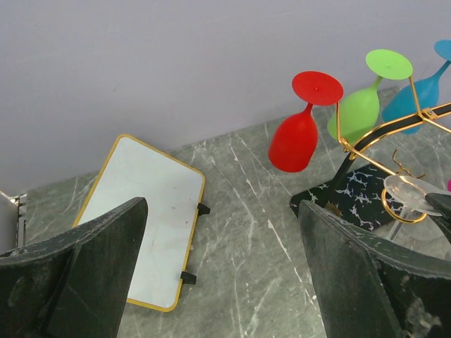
pixel of the white board	column 163, row 213
